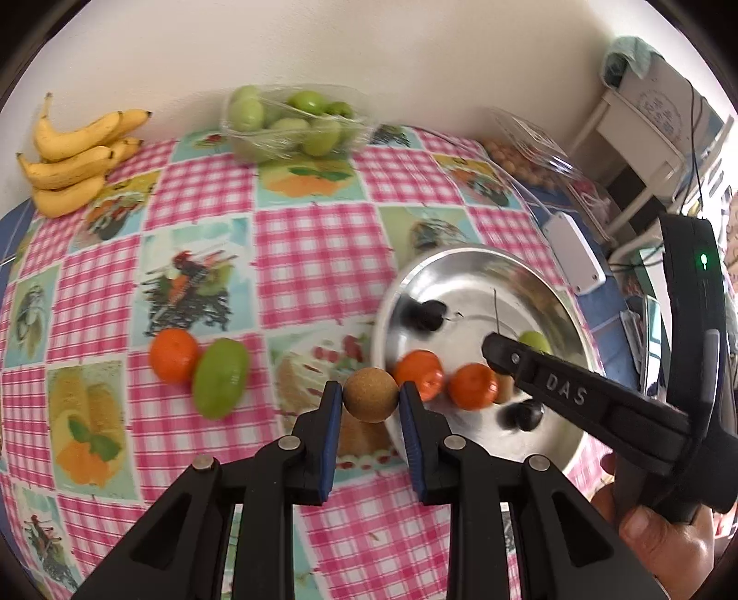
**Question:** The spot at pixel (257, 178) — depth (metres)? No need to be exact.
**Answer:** Around 0.27 metres.

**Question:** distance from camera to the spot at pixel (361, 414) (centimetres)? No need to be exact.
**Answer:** Estimated at 12 centimetres.

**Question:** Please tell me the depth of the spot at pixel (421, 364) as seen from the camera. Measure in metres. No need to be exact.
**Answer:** It's about 0.19 metres away.

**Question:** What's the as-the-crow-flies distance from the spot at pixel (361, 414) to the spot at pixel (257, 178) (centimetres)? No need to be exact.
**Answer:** 27 centimetres or so.

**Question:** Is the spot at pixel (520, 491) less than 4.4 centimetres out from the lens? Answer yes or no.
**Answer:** no

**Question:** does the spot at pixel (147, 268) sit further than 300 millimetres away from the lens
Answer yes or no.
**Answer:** no

